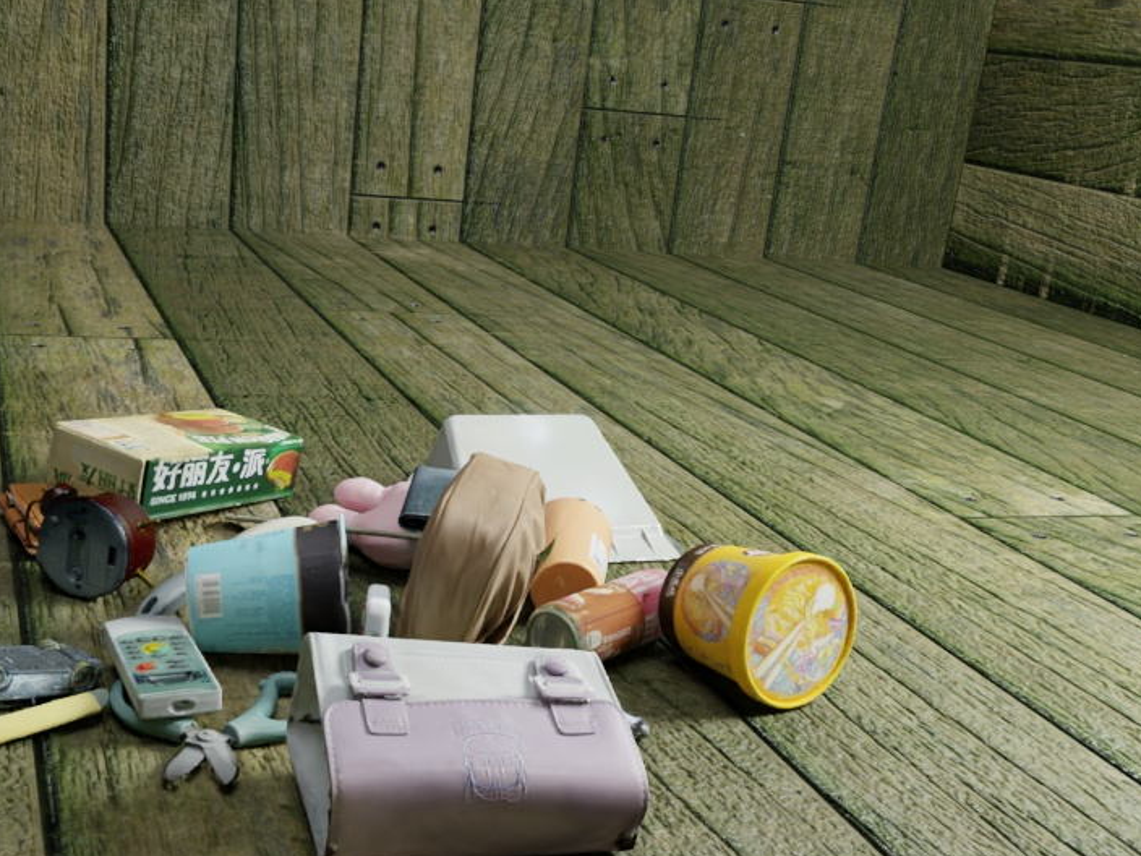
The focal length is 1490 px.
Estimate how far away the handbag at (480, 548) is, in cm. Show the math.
Edge pixels: (509, 461), (446, 641)
True span ~ 14.8 cm
Apparent span = sqrt((509 - 446)**2 + (641 - 461)**2) = 191 px
Distance from the camera = focal length * true span / apparent span = 1490 * 14.8 / 191 = 115.5 cm
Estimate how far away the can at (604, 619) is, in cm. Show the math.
Edge pixels: (524, 642), (662, 591)
True span ~ 11.7 cm
Apparent span = sqrt((662 - 524)**2 + (642 - 591)**2) = 147 px
Distance from the camera = focal length * true span / apparent span = 1490 * 11.7 / 147 = 118.6 cm
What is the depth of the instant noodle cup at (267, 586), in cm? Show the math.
Edge pixels: (186, 586), (347, 586)
True span ~ 12.1 cm
Apparent span = 347 - 186 = 161 px
Distance from the camera = focal length * true span / apparent span = 1490 * 12.1 / 161 = 112.0 cm
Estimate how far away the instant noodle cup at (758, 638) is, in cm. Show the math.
Edge pixels: (661, 624), (856, 624)
True span ~ 15.1 cm
Apparent span = 856 - 661 = 195 px
Distance from the camera = focal length * true span / apparent span = 1490 * 15.1 / 195 = 115.4 cm
